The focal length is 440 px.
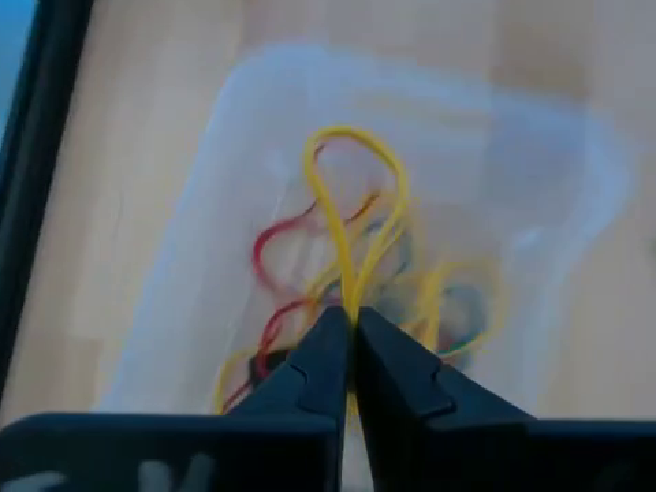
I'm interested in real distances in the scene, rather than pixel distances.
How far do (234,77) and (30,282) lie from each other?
16.0 cm

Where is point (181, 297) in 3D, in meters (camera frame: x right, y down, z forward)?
(-0.076, 0.027, 0.226)

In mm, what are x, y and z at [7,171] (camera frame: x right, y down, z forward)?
(-181, -42, 242)

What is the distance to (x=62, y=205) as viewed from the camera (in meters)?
0.243

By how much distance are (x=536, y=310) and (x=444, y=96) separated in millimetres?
113

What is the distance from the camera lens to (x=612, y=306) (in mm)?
201

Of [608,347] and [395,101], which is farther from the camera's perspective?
[395,101]

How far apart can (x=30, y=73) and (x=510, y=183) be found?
274 millimetres

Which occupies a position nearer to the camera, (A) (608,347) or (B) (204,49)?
(A) (608,347)

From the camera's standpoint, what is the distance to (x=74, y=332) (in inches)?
9.04

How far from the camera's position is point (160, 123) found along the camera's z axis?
24.3cm

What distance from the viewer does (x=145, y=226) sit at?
0.234 metres

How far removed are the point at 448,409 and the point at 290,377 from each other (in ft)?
0.079

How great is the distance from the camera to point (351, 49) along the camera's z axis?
0.236 m

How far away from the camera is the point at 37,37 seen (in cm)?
25.7

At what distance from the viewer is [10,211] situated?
0.236 meters

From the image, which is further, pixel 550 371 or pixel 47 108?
pixel 47 108

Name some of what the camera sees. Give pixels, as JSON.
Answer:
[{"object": "yellow rubber band", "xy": [351, 205]}]
